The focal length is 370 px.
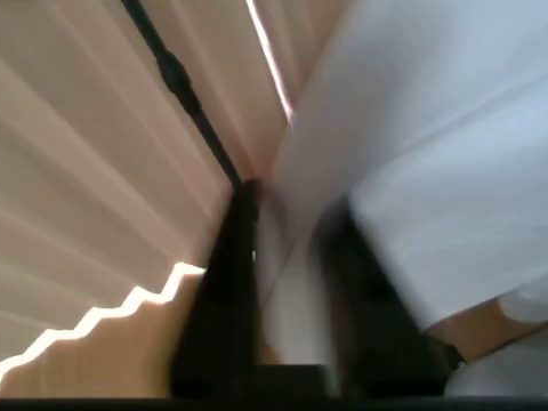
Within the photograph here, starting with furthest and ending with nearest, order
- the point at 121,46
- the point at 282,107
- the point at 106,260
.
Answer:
the point at 106,260 > the point at 282,107 > the point at 121,46

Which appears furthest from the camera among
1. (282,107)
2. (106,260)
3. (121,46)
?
(106,260)

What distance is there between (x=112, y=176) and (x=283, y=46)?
438 millimetres

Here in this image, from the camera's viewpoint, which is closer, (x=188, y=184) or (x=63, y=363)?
(x=188, y=184)

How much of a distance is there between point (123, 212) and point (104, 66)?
1.374 ft

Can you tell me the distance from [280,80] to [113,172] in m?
0.39

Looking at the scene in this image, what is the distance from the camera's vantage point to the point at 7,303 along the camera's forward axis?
3.286 ft

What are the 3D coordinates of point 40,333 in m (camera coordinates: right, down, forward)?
(-0.782, 0.431, 1.205)

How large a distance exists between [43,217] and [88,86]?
36.3 cm

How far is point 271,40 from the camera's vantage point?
68.5 centimetres

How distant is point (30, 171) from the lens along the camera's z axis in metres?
0.73

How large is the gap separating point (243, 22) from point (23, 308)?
3.326 feet

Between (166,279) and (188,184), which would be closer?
(188,184)

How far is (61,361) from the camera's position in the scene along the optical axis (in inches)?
48.33

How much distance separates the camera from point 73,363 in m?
1.21

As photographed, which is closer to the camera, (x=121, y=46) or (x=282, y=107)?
(x=121, y=46)

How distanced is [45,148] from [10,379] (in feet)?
3.30

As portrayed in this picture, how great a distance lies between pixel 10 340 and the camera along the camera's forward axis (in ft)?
3.80

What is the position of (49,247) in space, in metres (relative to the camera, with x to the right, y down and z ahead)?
(-0.562, 0.105, 0.905)

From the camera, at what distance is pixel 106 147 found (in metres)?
0.73

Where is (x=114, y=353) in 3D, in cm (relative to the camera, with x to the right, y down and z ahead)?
(-52.3, 48.6, 119.8)

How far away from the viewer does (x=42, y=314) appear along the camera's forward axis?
44.05 inches

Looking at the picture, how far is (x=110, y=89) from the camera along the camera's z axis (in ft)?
2.19
